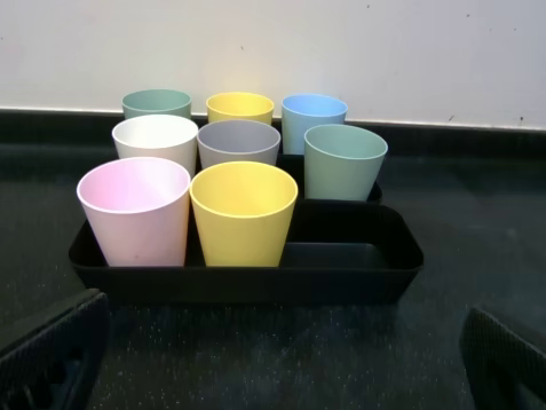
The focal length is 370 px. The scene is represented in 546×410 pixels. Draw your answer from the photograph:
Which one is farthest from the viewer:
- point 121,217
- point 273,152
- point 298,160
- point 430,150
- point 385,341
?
point 430,150

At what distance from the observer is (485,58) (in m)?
0.470

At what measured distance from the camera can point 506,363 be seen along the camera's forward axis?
0.241ft

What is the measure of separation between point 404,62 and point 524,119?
208 millimetres

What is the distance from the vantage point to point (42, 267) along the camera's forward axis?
303 mm

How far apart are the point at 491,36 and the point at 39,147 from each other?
23.20 inches

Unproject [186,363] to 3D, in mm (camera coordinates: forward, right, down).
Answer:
(239, -57, 103)

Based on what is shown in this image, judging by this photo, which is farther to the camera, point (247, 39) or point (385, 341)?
point (247, 39)

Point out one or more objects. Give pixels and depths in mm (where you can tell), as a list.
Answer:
- black tray [368,257]: 340 mm
- blue cup [314,111]
- pink cup [135,211]
- grey cup [238,144]

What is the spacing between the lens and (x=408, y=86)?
0.475 meters

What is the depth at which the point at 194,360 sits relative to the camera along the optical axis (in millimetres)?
242

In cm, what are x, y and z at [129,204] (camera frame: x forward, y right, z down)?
(28.1, -10.9, 0.0)

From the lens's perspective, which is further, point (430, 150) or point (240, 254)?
point (430, 150)

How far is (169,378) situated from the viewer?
229mm

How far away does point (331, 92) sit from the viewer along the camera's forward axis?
0.470 metres

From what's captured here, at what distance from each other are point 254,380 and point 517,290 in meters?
0.240

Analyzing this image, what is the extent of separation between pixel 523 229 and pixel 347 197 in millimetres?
213

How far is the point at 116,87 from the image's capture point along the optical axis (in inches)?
18.05
